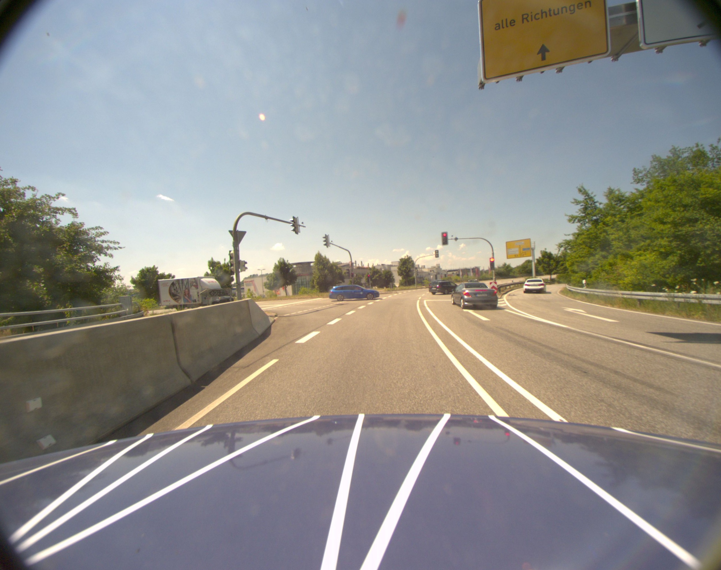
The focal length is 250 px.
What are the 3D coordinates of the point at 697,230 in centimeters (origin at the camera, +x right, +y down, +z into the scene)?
(1392, -238, 1050)

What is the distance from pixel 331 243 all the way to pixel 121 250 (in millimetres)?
17605

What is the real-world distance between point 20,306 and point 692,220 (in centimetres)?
2477

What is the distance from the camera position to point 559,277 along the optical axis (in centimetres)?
6185

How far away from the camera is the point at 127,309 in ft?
33.7

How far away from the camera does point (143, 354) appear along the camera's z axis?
3.50 m

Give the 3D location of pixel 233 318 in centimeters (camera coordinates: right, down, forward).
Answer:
(-328, 78, 644)

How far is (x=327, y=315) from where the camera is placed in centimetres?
1325

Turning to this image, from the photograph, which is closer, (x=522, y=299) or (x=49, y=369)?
(x=49, y=369)

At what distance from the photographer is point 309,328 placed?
954cm

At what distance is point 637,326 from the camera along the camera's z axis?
819cm

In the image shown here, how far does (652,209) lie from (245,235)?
21.2m

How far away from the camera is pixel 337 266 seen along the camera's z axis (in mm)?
59396

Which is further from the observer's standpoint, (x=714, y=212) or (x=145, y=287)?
(x=145, y=287)

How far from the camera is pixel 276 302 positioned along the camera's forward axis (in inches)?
1081

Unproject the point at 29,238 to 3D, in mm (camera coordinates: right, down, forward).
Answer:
(-11026, -1650, 8407)

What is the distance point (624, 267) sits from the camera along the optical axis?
49.9ft

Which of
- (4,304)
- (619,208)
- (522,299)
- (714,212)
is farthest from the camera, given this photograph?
(619,208)

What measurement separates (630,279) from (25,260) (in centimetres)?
2746

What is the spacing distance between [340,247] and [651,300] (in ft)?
76.7

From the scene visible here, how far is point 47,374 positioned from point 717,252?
68.8 ft

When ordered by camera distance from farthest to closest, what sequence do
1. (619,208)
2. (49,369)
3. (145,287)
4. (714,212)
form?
(145,287), (619,208), (714,212), (49,369)

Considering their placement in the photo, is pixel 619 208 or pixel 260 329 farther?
pixel 619 208
